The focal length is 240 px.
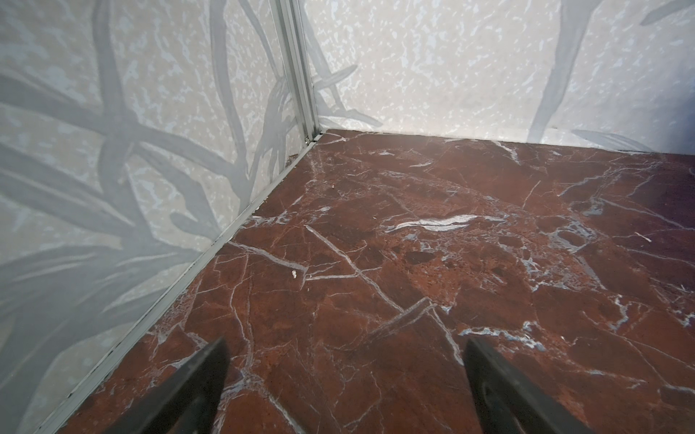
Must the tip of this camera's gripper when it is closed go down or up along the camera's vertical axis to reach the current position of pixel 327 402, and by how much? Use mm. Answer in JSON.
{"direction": "down", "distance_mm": 65}

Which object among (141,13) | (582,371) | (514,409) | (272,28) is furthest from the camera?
(272,28)

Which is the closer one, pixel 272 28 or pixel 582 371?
pixel 582 371

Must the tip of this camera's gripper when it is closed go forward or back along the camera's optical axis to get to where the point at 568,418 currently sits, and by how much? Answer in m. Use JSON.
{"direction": "back", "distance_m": 0.036}

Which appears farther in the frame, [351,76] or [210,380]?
[351,76]

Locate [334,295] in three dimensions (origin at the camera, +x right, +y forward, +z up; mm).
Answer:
(-10, 215, -66)

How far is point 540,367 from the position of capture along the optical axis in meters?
0.16

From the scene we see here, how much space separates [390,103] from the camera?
42.8 cm

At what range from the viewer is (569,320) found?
0.18m

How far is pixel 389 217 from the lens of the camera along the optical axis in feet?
0.91

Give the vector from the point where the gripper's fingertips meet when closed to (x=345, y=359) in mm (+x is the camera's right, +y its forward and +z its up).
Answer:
(0, 84, -48)

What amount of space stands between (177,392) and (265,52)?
0.43 meters

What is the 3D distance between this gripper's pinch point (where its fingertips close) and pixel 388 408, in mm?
93

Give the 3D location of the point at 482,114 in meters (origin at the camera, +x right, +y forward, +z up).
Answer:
(0.216, 0.385, 0.150)

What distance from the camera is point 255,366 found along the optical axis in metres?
0.18

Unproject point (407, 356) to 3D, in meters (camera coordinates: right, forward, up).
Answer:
(0.044, 0.175, -0.095)

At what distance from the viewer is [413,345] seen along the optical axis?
0.18m

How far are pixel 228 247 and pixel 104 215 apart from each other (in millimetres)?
113

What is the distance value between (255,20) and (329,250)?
1.106 feet

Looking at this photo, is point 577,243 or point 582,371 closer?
point 582,371

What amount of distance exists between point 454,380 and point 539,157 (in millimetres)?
301

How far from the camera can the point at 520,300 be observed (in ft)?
0.64

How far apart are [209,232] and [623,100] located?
1.894ft

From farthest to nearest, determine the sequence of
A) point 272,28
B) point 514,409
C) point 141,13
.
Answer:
point 272,28 > point 141,13 > point 514,409

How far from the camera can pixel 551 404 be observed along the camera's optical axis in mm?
62

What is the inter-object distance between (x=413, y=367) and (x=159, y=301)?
292 millimetres

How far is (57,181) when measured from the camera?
0.20 m
